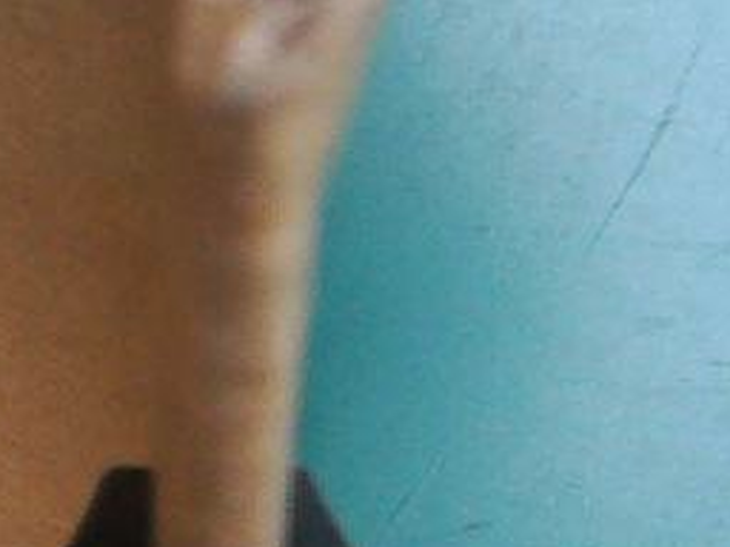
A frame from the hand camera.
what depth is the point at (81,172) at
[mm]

~260 millimeters

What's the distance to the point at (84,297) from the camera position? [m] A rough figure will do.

~0.26 meters

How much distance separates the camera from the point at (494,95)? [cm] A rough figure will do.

~26 centimeters

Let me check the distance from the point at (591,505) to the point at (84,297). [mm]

~102 millimeters

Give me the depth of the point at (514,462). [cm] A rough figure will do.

~27 centimeters

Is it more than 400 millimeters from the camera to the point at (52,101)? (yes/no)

no

